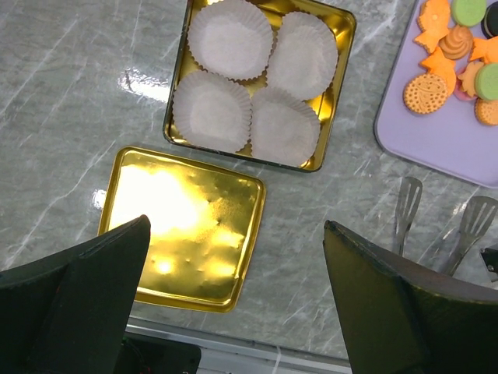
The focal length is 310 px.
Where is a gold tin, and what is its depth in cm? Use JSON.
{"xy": [203, 208], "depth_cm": 36.6}
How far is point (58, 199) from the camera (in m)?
0.341
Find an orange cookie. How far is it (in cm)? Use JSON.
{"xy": [426, 93], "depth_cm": 36.8}
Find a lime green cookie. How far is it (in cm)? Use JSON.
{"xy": [485, 89], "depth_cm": 36.8}
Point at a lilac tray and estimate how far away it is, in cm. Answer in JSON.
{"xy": [447, 140], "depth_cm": 40.1}
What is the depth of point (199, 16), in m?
0.315
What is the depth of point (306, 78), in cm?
34.9
